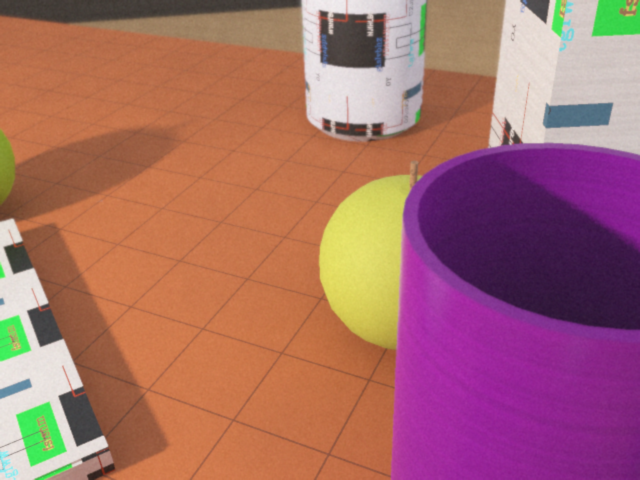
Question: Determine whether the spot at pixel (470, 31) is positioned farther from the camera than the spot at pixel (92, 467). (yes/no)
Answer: Yes

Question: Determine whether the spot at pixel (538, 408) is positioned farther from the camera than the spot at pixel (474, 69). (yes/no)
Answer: No

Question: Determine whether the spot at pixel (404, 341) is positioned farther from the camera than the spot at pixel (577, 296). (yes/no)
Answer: No

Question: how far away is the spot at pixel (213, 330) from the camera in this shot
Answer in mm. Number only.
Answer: 260

